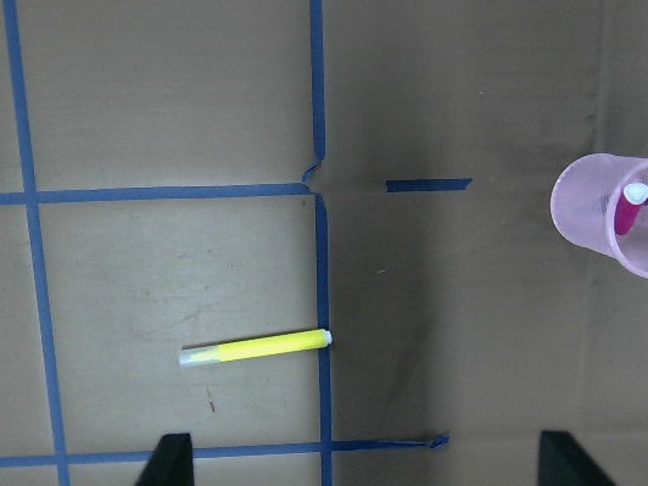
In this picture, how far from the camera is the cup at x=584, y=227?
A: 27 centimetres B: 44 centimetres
B
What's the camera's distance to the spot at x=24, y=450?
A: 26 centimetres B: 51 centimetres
B
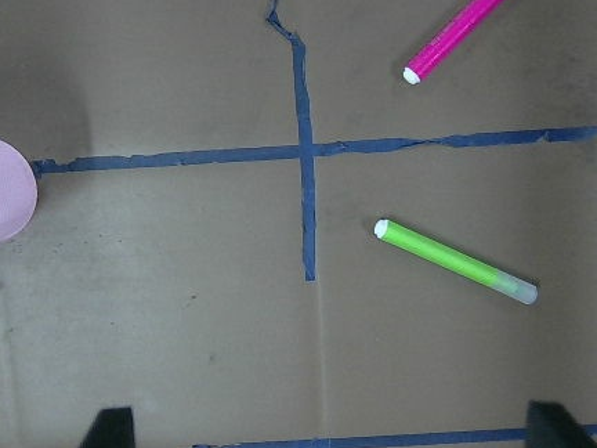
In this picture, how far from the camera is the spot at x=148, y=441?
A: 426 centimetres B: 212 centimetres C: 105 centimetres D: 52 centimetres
D
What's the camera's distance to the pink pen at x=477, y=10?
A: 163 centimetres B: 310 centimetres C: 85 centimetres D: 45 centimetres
D
